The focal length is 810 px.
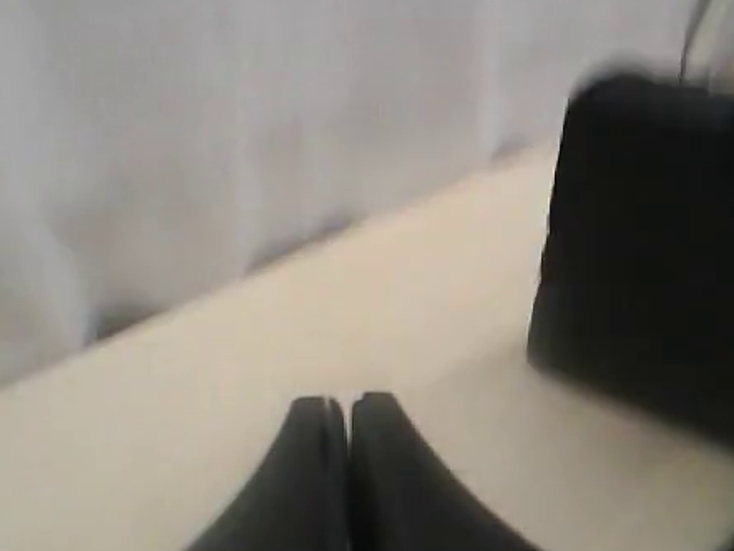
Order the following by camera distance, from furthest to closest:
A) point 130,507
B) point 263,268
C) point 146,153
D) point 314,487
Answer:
point 263,268 → point 146,153 → point 130,507 → point 314,487

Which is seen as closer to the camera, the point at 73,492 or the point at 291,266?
the point at 73,492

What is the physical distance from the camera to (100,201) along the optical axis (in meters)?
0.50

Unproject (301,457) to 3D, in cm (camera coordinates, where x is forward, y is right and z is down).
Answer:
(9.4, -0.8, 2.1)

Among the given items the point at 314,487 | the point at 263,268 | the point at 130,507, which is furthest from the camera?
the point at 263,268

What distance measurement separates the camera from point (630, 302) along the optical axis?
0.47 m

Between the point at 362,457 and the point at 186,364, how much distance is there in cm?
43.8

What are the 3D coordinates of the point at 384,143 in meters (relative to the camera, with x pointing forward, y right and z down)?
(0.674, 0.014, -0.109)

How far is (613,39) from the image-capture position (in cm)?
85.4

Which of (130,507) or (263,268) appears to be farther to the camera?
(263,268)

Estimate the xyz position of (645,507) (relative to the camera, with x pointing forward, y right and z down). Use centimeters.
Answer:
(43.8, 14.6, 12.2)

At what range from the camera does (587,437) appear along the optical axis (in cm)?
47.8

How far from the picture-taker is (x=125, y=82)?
47.7 cm

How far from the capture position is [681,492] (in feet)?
1.47

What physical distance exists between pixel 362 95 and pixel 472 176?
16.3 centimetres

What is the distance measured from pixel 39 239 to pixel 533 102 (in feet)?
1.65

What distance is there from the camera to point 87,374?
0.51 metres

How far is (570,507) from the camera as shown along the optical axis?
437 mm

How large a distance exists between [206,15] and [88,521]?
0.979 feet

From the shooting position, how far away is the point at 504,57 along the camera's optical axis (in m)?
0.73

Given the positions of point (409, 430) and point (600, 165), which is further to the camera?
point (600, 165)

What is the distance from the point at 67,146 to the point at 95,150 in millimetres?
18

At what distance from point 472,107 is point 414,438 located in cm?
66.4
